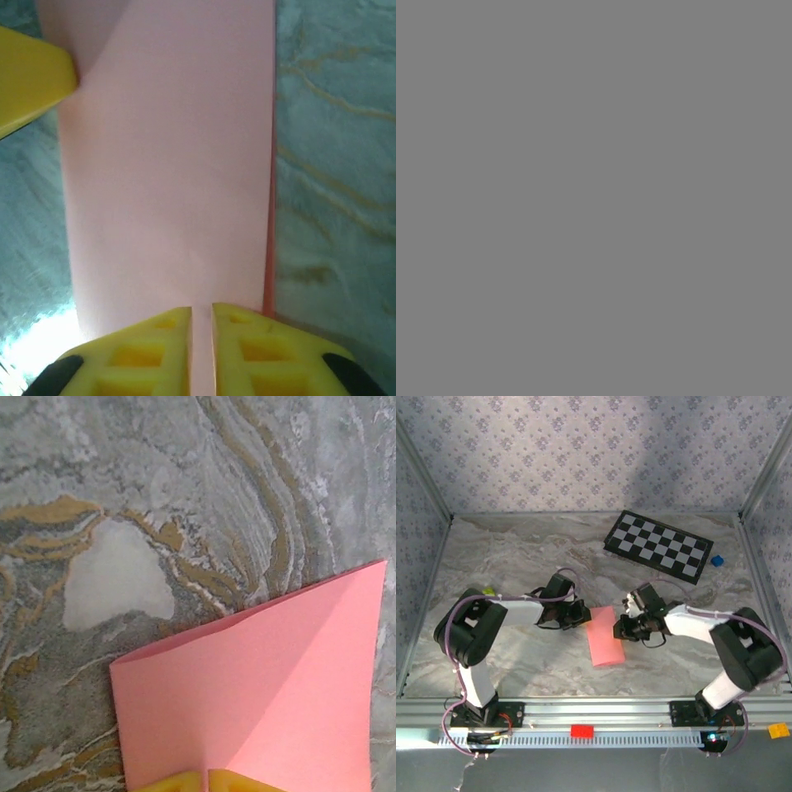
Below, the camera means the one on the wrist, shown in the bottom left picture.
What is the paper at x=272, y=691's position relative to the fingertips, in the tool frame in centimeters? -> Right: 1.8 cm, up: 1.6 cm and forward: 1.8 cm
